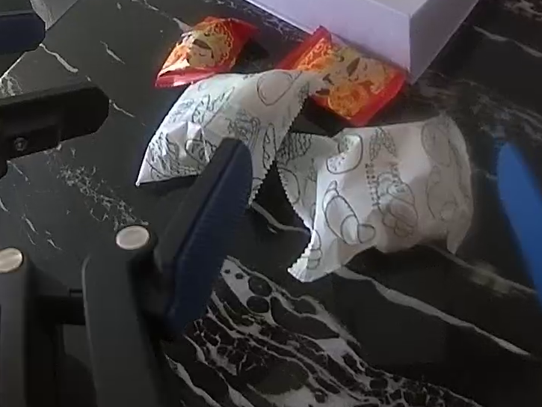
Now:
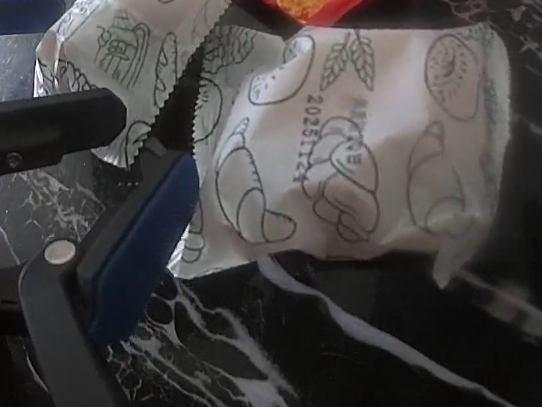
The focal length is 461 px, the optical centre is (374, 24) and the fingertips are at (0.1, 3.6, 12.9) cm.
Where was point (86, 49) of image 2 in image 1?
[218, 132]
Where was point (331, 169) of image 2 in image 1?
[390, 197]
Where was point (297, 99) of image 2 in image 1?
[360, 167]
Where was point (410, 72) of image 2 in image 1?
[415, 144]
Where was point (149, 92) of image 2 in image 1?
[260, 159]
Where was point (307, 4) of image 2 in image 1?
[349, 106]
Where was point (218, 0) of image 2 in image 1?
[296, 104]
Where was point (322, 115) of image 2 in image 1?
[375, 173]
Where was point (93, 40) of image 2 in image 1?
[223, 127]
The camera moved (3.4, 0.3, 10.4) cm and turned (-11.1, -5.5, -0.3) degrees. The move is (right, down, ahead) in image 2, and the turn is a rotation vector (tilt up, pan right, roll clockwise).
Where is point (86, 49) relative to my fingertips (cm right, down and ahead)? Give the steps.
Same point in image 1: (218, 132)
Lens distortion: too large to triangulate
Estimated depth ≈ 12.2 cm
Right of the camera ≈ -8.9 cm
Down from the camera ≈ 0.7 cm
From the fingertips = (right, down, depth) - fingertips = (-8.9, 0.7, 12.2) - (0.1, 3.6, 12.9) = (-9.0, -2.9, -0.7) cm
Between the fingers? no
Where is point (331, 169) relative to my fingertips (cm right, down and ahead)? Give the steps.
Same point in image 1: (390, 197)
Lens distortion: small
With the camera's turn undone = (390, 197) rotated by (11.1, 5.5, 0.3) degrees = (432, 102)
Disparity in x = 432 - 331 = 101 px
Pixels from centre = 432 - 374 = 58 px
Depth = (focal length × move right - pixels from centre × move ahead) / disparity = (461 × 3.4 - 58 × 10.4) / 101 = (1567.4 - 603.2) / 101 = 964.2 / 101 = 9.5 cm
Right of the camera = (x - centre x) × depth / focal length = (331 - 374) × 9.5 / 461 = -0.9 cm
Down from the camera = (y - centre y) × depth / focal length = (169 - 24) × 9.5 / 461 = 3.0 cm
From the fingertips = (right, down, depth) - fingertips = (-0.9, 3.0, 9.5) - (0.1, 3.6, 12.9) = (-1.0, -0.6, -3.4) cm
Between the fingers? maybe
